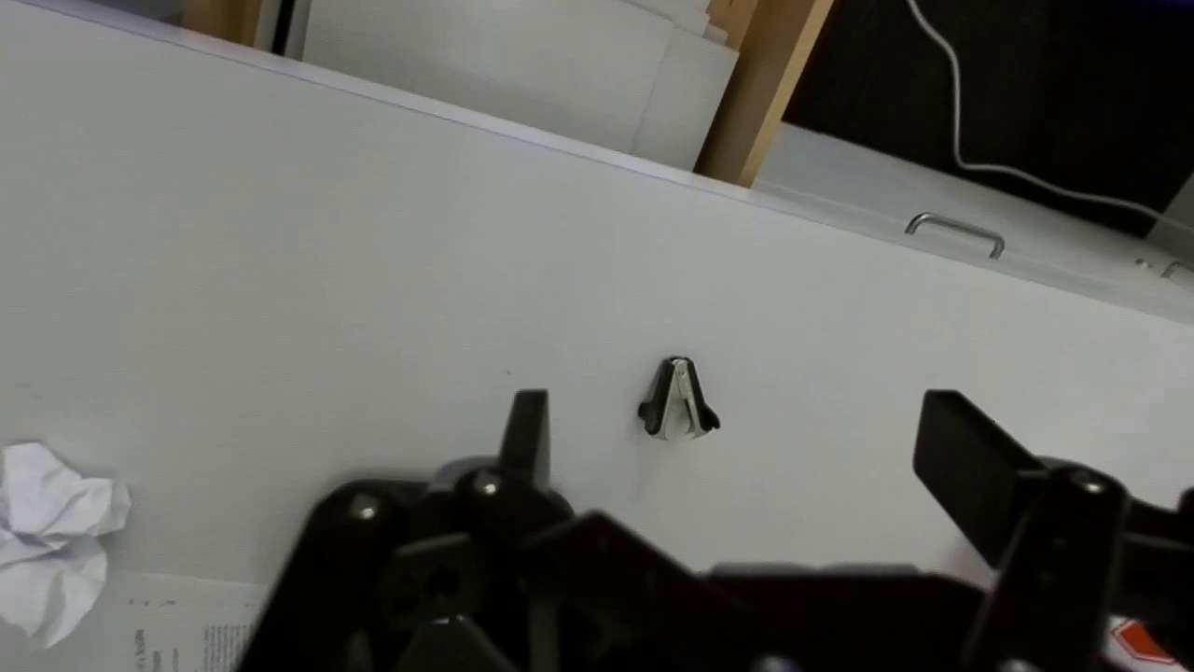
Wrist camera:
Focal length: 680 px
The staple remover at pixel (680, 399) needs to end up where the open drawer at pixel (770, 103) is; how far left/right, up/down and forward/back should it go by the camera's axes? Measure in m. Positive means right and up and forward. 0.053, 0.187, -0.031
Check this for me: is the staple remover wider than 0.02 m? True or false? true
